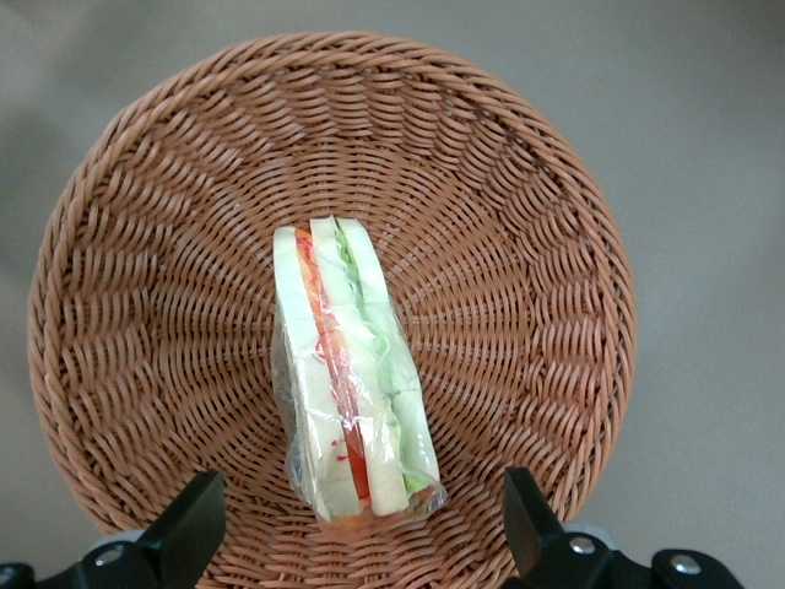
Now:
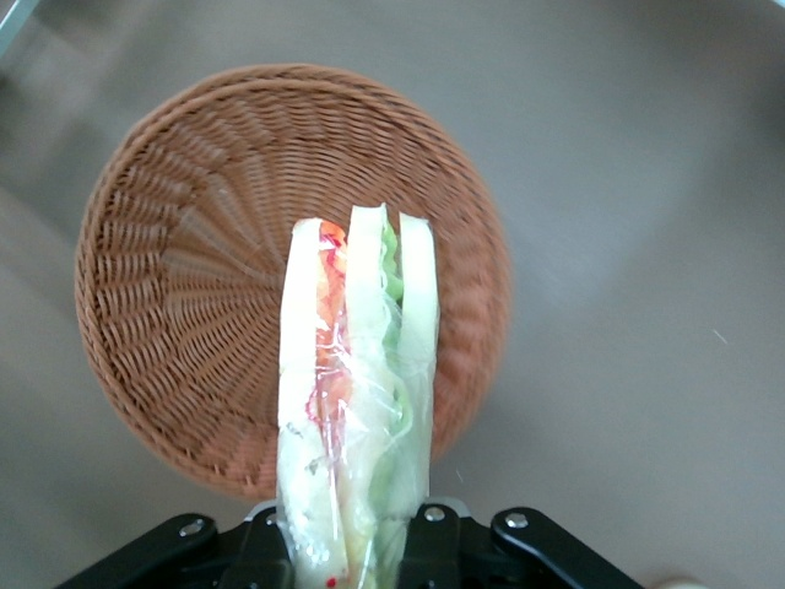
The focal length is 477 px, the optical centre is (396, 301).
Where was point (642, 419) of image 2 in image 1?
[758, 467]
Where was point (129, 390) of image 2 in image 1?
[112, 488]
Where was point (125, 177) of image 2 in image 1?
[105, 186]
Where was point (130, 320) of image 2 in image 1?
[110, 386]
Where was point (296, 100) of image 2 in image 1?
[345, 81]
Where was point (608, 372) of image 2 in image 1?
[718, 413]
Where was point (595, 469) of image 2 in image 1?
[708, 532]
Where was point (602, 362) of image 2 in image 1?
[710, 402]
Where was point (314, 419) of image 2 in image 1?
moved
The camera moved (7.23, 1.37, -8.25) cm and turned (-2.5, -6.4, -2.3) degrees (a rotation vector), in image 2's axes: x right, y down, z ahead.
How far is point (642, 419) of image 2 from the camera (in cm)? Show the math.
Match in image 1: (758, 467)
Lens distortion: small
With the camera's turn undone = (758, 467) rotated by (2.5, 6.4, 2.3) degrees = (836, 476)
Parallax in x = 836 - 642 = 194 px
Pixels from centre = 836 - 396 = 440 px
Depth = (focal length * move right - pixels from centre * move ahead) / parallax = (477 * 7.23 - 440 * (-8.25)) / 194 = (3448.71 - (-3630)) / 194 = 7078.71 / 194 = 36.5 cm
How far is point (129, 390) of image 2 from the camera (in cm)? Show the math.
Match in image 1: (112, 488)
Lens distortion: small
With the camera's turn undone = (112, 488) rotated by (2.5, 6.4, 2.3) degrees = (177, 445)
Parallax in y = 445 - 390 = 55 px
Pixels from centre = 445 - 301 = 144 px
Depth = (focal length * move down - pixels from centre * move ahead) / parallax = (477 * 1.37 - 144 * (-8.25)) / 55 = (653.49 - (-1188)) / 55 = 1841.49 / 55 = 33.5 cm
